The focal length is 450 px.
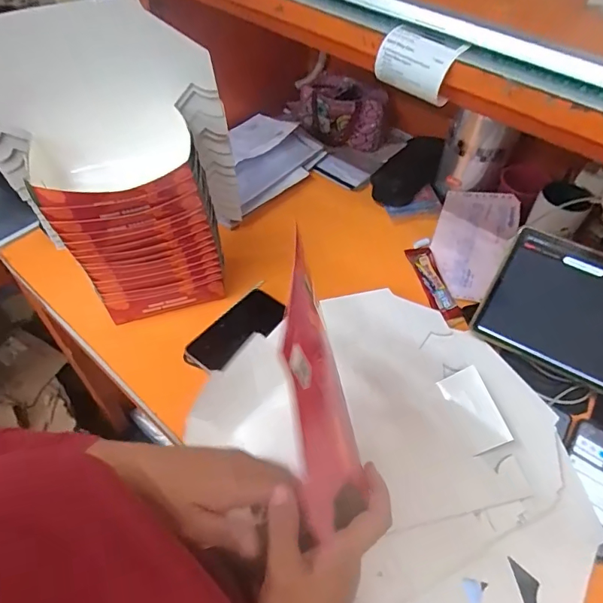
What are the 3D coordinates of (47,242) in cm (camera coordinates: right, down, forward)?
(-47.8, -11.1, 85.1)

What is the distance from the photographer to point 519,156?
0.796 metres

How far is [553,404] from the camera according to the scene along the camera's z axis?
640 mm

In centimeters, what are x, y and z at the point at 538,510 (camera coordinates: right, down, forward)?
(28.2, 24.8, 53.7)

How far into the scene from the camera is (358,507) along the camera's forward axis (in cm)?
33.3

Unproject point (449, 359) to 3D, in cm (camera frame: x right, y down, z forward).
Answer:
(21.5, 8.4, 65.8)

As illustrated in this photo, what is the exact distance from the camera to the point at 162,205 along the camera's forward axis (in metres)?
0.537

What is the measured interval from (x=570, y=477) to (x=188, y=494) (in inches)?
19.03

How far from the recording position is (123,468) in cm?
33.4

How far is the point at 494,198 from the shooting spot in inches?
32.80

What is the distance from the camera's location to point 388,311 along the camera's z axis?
69.8cm

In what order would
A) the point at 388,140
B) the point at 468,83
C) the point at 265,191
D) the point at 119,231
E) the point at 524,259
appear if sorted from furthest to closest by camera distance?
the point at 388,140, the point at 265,191, the point at 524,259, the point at 119,231, the point at 468,83

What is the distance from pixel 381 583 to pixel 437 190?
68.9 centimetres

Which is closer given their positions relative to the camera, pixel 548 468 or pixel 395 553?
pixel 395 553

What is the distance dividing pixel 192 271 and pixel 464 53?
435 millimetres

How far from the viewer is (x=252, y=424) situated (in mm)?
489

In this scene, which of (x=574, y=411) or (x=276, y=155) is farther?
(x=276, y=155)

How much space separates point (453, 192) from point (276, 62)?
0.463 meters

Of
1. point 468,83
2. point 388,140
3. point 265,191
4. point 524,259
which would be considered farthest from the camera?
point 388,140

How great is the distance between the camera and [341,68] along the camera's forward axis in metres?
1.052

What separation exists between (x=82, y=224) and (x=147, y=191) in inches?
3.56

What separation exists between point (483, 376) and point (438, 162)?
1.499 feet

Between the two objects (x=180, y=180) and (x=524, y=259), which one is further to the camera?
(x=524, y=259)
